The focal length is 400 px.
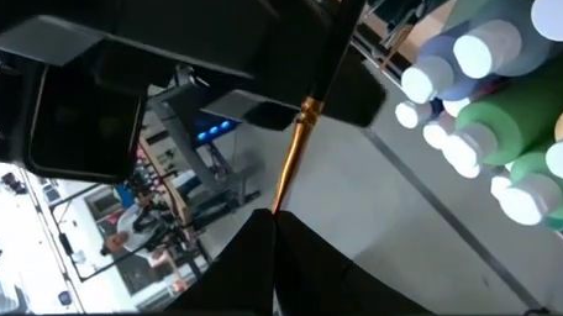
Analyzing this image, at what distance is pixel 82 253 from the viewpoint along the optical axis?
3.696 meters

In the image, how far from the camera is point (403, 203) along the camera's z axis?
6.988ft

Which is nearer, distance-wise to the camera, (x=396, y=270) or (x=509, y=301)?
(x=509, y=301)

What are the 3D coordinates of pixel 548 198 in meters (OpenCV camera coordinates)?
(0.162, 0.025, 0.257)

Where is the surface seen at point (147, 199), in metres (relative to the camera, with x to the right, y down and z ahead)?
(-1.326, 0.408, 3.837)

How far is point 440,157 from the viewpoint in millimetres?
1763

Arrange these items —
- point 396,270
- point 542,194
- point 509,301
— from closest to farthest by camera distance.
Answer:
point 542,194, point 509,301, point 396,270

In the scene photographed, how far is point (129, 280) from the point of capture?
3.727m

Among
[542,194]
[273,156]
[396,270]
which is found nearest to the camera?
[542,194]

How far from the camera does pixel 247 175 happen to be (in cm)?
386.5

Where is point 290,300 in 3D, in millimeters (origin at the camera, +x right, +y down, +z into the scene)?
(2, 29, 81)

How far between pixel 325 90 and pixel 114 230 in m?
4.090

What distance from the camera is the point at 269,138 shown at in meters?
3.169

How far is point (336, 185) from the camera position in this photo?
2.638 m

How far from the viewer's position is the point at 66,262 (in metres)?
3.629

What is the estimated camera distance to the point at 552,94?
0.932 feet

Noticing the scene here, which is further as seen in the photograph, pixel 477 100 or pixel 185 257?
pixel 185 257

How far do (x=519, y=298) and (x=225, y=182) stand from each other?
8.222 ft

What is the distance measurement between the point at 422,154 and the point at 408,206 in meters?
0.369

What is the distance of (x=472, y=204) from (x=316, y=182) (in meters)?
1.237

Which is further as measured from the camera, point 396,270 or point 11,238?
point 11,238

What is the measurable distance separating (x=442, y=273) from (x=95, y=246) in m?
3.104

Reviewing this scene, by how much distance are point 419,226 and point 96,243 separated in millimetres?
3031
